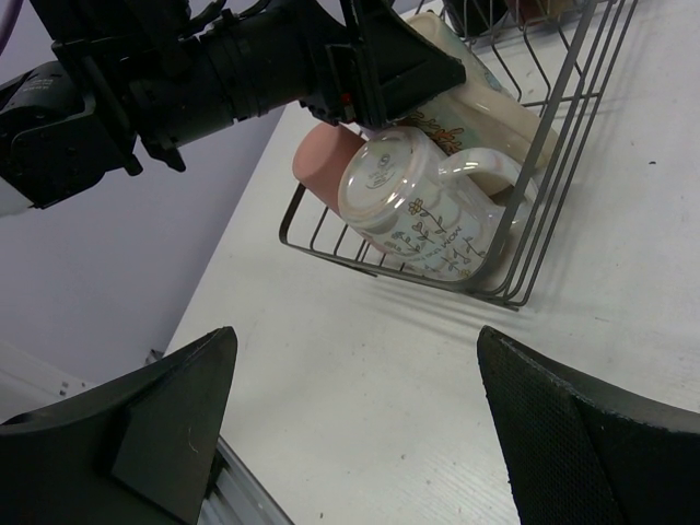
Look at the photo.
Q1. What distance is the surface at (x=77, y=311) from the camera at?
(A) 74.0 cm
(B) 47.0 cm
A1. (A) 74.0 cm

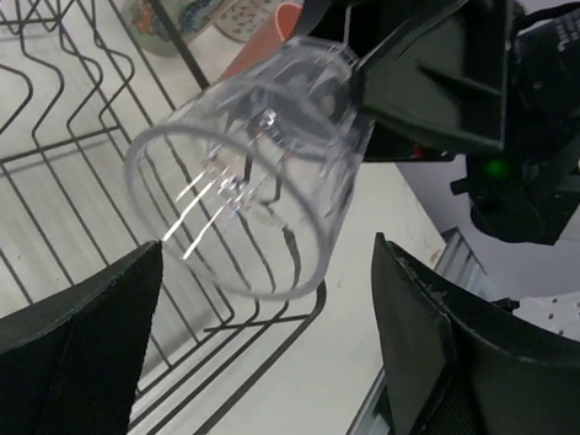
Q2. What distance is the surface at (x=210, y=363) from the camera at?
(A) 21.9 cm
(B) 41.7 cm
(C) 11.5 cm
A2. (B) 41.7 cm

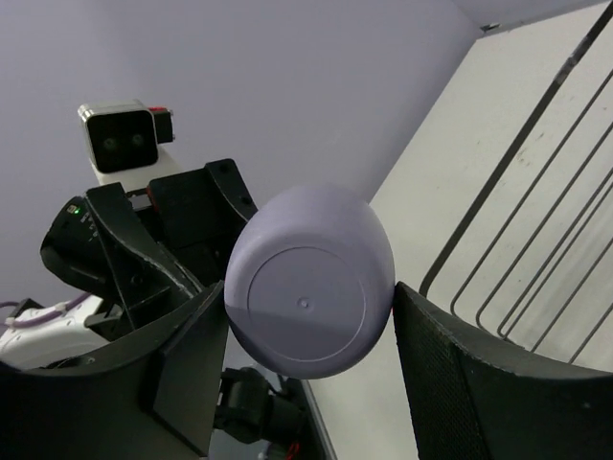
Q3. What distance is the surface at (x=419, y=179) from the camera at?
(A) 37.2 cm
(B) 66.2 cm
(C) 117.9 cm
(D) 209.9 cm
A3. (B) 66.2 cm

